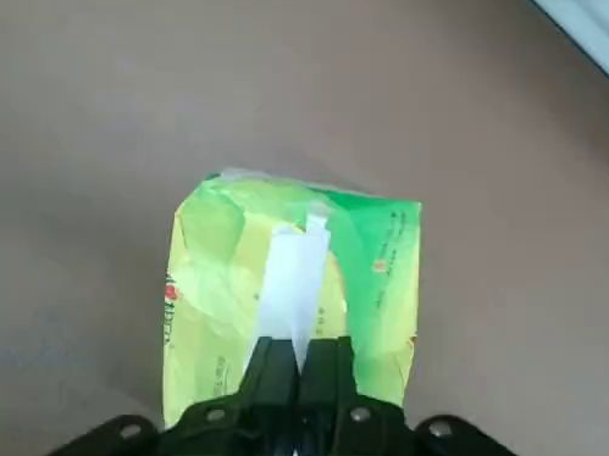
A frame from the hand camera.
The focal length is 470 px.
distance from camera to the point at (76, 223)? Answer in a sentence. Answer: Its depth is about 241 mm.
Estimate the distance between the camera and the pack seen at (293, 282). Tell me briefly. Answer: Estimated at 157 mm.
Which is the closer of the two, the point at (470, 194) or the point at (304, 418)? Answer in a sentence. Answer: I'd say the point at (304, 418).
camera to the point at (38, 270) distance pls
Answer in a sentence. Answer: The depth is 239 mm.
depth from camera for the point at (458, 299)
Tell me briefly. Answer: Close to 272 mm.
Estimate how far from the lens the point at (557, 398) is. Answer in a sentence. Answer: That's 285 mm.
